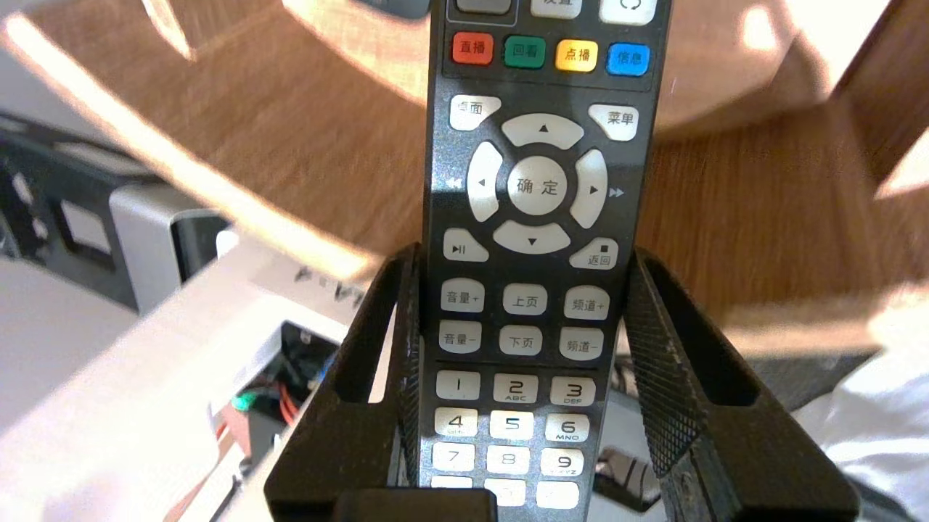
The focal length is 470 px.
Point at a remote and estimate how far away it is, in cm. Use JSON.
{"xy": [546, 64], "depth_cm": 10.0}
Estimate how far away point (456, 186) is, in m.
0.107
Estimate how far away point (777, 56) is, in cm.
18.1
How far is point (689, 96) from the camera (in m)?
0.203
